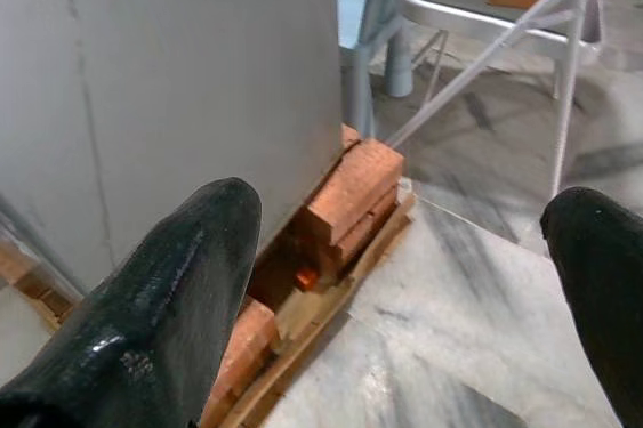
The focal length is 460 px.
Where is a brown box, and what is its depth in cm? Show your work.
Position in the image: (369, 168)
Endpoints: (307, 233), (390, 149)
Size in pixels = sqrt((390 - 307)^2 + (233 - 149)^2) = 118 px
Physical size ≈ 21.6 cm
Distance = focal length * physical size / size in pixels = 460 * 21.6 / 118 = 84.2 cm
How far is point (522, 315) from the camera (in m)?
0.86
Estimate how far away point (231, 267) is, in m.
0.09
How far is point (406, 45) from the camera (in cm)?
110.6
